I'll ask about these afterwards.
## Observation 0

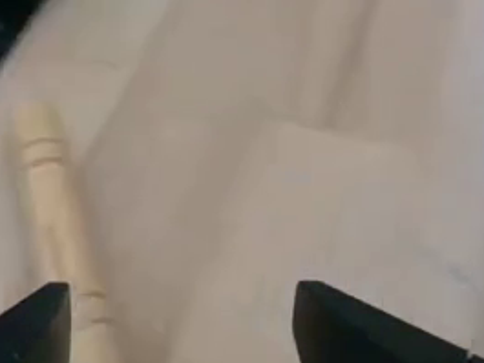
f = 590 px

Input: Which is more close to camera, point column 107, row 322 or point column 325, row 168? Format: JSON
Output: {"value": "point column 107, row 322"}
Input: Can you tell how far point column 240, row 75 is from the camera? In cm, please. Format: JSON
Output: {"value_cm": 19.7}
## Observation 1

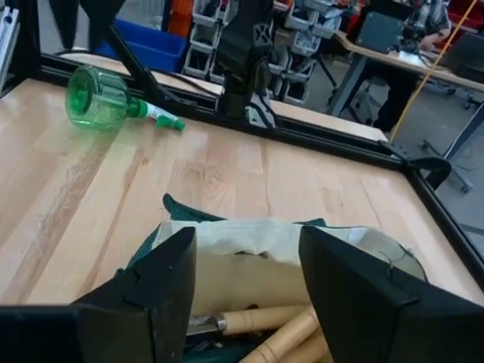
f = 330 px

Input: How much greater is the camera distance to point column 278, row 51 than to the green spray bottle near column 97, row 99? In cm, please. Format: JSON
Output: {"value_cm": 176.9}
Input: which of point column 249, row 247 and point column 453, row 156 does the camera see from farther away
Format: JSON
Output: {"value": "point column 453, row 156"}
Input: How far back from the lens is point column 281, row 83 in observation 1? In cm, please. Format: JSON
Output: {"value_cm": 228.6}
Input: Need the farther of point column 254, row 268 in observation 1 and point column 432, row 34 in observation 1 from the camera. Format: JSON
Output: {"value": "point column 432, row 34 in observation 1"}
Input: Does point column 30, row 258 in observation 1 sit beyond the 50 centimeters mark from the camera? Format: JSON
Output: {"value": false}
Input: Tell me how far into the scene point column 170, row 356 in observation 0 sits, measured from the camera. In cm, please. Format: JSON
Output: {"value_cm": 15.0}
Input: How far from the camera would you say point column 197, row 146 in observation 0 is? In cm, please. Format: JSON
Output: {"value_cm": 18.3}
